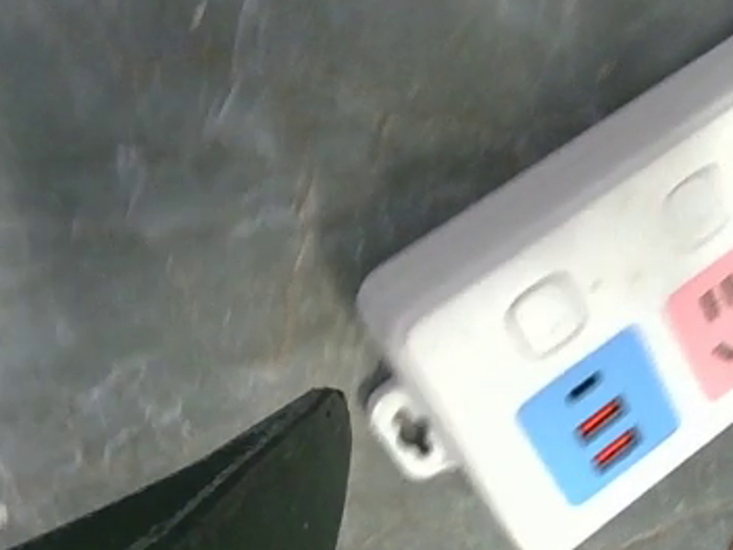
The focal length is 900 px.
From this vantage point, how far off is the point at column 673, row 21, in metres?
0.205 metres

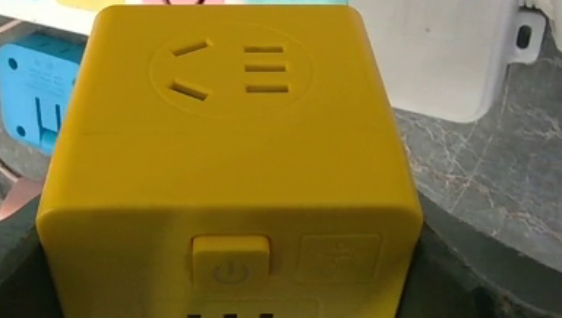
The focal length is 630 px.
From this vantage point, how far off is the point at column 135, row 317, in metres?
0.107 metres

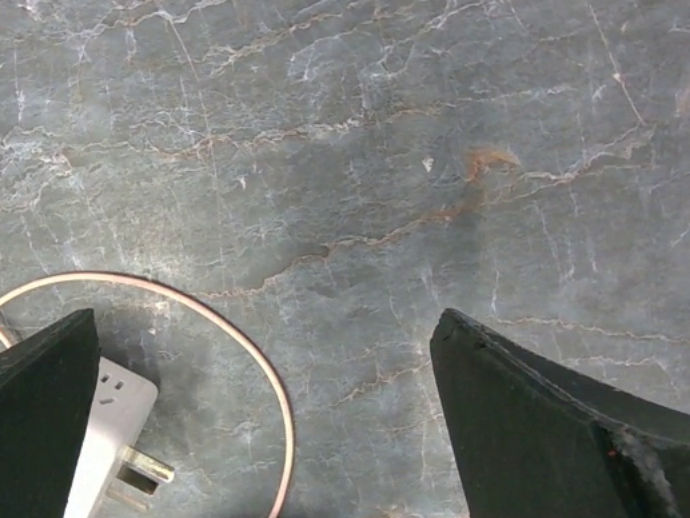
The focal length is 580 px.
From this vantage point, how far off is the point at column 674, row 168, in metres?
0.226 metres

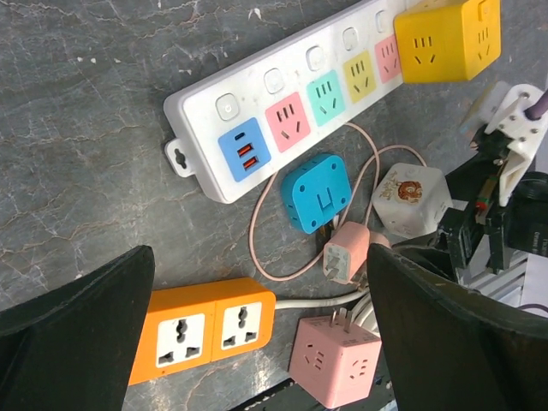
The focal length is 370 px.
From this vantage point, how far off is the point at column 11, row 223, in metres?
0.203 metres

